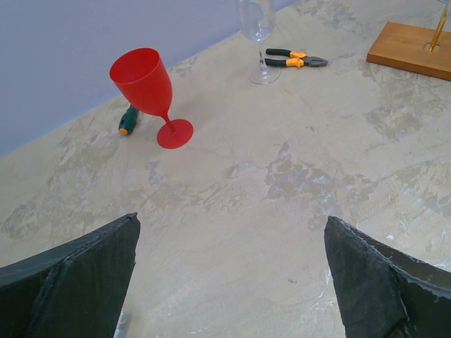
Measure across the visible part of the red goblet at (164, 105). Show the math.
Physical size ≈ 18.2 cm
Edge pixels: (126, 53), (188, 139)
Size in pixels = √((188 − 126)² + (139 − 53)²) = 106 px
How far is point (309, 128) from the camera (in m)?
0.550
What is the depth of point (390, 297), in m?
0.081
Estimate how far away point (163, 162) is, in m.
0.561
